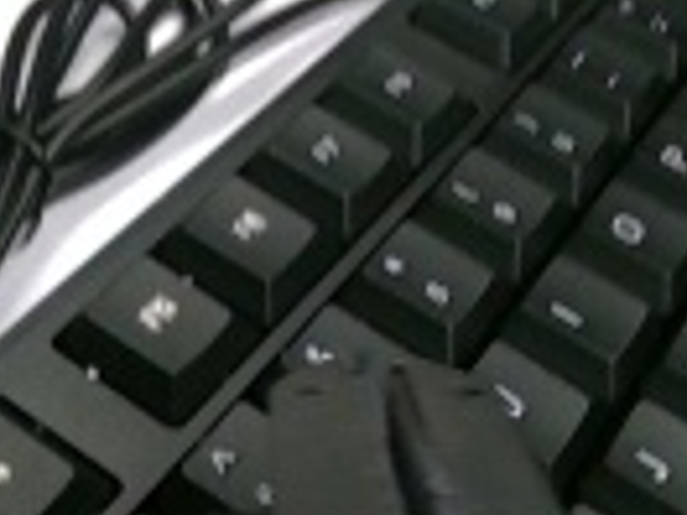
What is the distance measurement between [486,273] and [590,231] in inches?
0.75

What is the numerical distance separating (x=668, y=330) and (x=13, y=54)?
0.107 metres

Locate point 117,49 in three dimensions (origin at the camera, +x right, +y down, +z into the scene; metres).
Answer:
(-0.038, -0.034, 0.190)

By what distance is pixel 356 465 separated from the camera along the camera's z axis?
8.7 centimetres

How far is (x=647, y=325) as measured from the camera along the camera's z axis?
153 millimetres

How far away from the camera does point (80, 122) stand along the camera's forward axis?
172 millimetres

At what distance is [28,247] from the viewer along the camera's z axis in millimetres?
169

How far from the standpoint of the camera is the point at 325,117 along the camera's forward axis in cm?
16.5

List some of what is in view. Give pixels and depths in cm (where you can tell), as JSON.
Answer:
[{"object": "letter keys", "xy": [528, 403]}, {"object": "keyboard", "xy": [627, 247], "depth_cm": 16.0}]

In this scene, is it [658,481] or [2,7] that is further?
[2,7]

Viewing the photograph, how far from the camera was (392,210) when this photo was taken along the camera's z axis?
0.525 feet

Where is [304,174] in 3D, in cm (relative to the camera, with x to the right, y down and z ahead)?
(-0.6, -1.1, 15.6)

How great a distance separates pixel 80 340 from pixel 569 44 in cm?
9.7

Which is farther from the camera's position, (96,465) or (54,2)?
(54,2)

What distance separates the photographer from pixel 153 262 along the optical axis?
5.56 inches

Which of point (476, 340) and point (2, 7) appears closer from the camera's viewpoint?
point (476, 340)

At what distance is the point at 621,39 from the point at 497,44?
0.022 meters

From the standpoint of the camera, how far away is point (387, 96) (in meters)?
0.170
